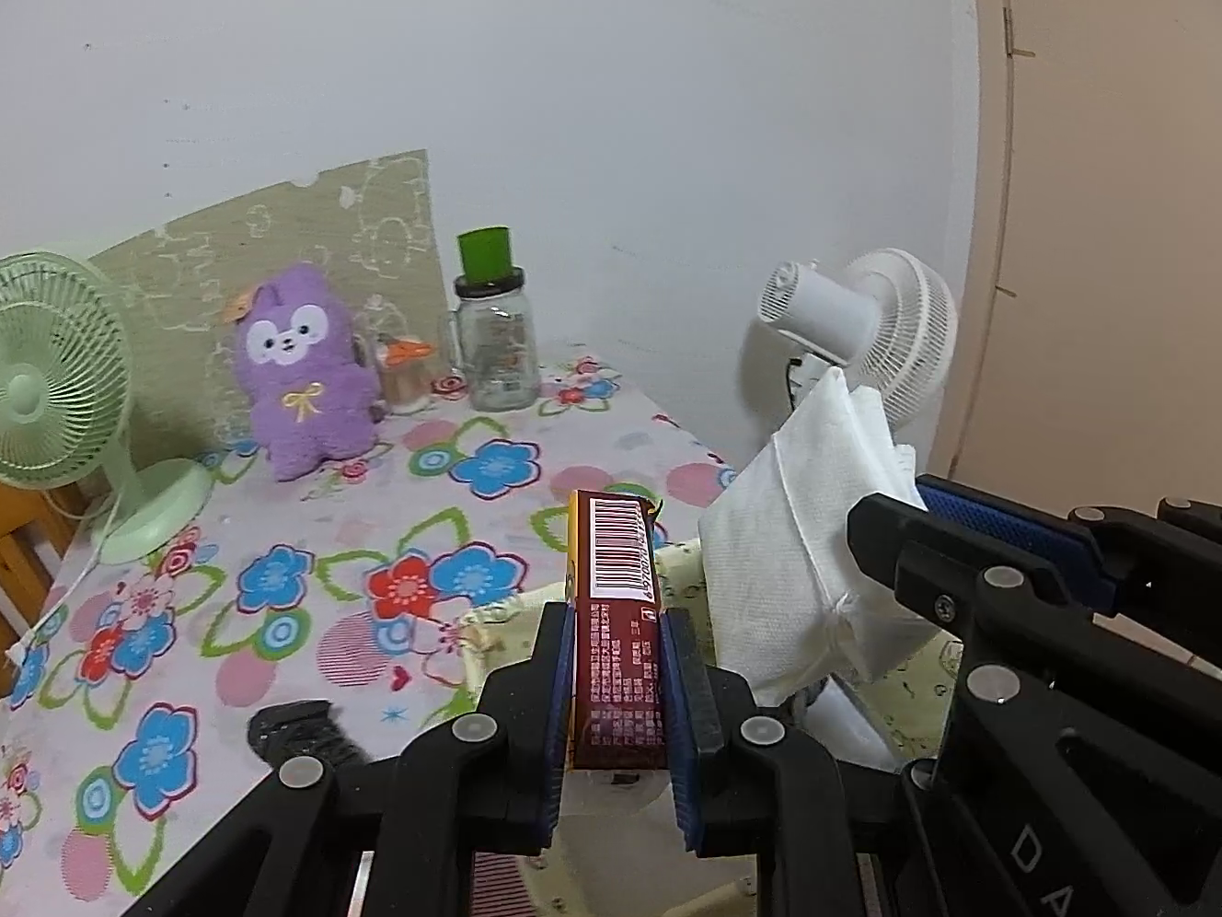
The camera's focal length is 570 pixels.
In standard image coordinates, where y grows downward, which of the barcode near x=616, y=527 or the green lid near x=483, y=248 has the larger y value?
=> the barcode
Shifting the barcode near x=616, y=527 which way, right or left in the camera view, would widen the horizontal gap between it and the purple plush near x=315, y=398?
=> right
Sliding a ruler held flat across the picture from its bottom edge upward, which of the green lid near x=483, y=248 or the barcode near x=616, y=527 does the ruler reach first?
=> the barcode
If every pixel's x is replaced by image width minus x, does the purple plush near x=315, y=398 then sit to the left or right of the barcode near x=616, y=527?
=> right
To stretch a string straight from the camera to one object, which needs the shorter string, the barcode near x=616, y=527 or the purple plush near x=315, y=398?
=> the barcode
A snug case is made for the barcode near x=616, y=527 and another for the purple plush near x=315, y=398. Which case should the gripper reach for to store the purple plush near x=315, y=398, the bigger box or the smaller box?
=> the bigger box
